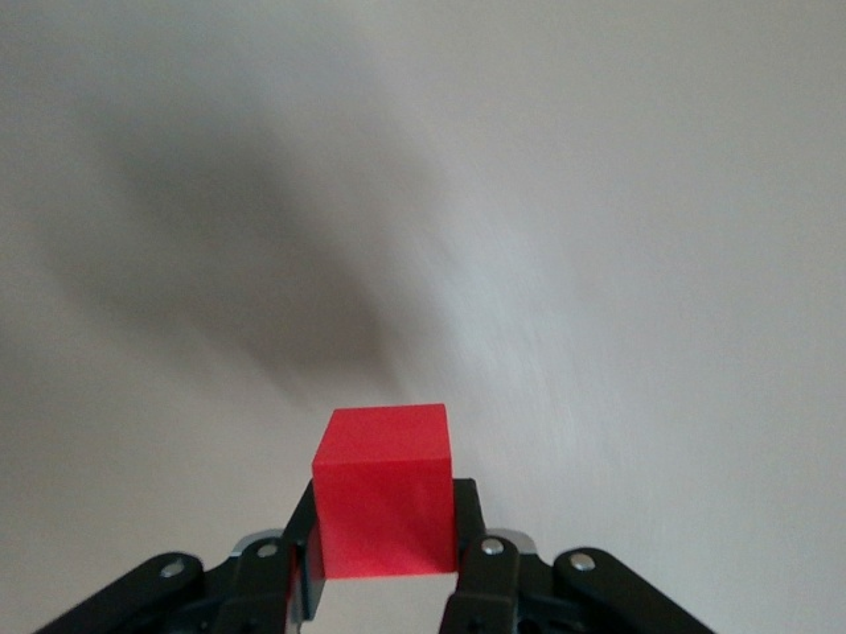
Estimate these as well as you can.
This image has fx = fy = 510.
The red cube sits 0.124 m from the camera.
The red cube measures 0.033 m across.
